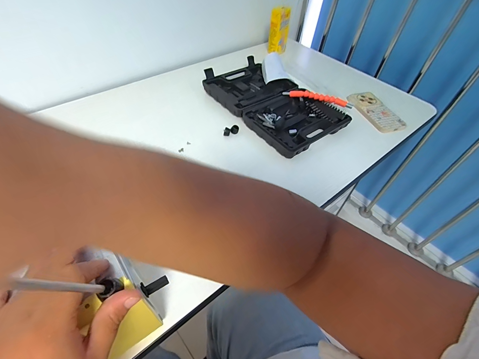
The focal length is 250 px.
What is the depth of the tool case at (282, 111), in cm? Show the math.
Opposite edges: (206, 69), (321, 138)
Actual span: about 34.8 cm
Span in the image = sqrt((321 - 206)^2 + (138 - 69)^2) = 134 px
Depth = focal length * actual span / span in the image = 250 * 34.8 / 134 = 64.9 cm
